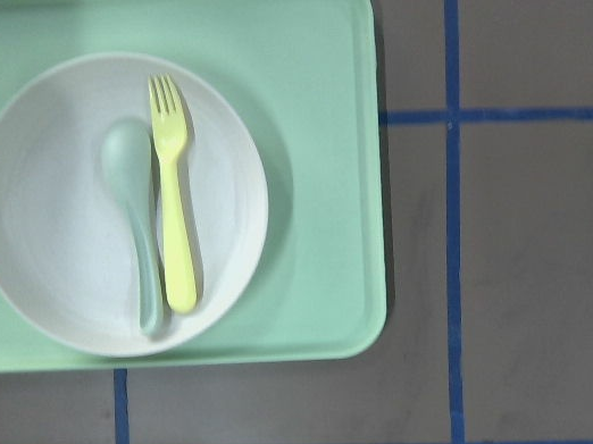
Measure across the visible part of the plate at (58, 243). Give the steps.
Actual size: about 20.4 cm
Edge pixels: (126, 53), (126, 355)
Size in the image = 355 - 53 = 302 px
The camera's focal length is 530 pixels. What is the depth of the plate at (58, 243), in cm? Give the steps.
Depth = focal length * actual size / size in the image = 530 * 20.4 / 302 = 35.8 cm
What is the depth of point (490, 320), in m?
0.382
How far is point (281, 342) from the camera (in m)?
0.378
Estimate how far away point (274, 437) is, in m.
0.384
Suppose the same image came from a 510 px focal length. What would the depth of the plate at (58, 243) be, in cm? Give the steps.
Depth = focal length * actual size / size in the image = 510 * 20.4 / 302 = 34.5 cm
